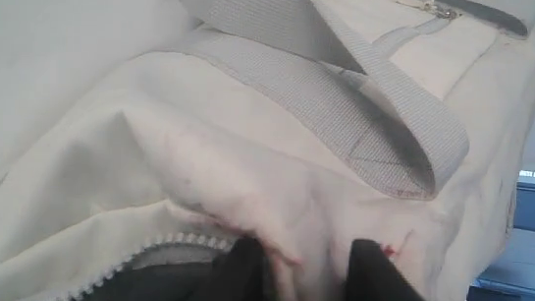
the zipper near (x=221, y=245) side relative to gripper (left/right) ... Left.
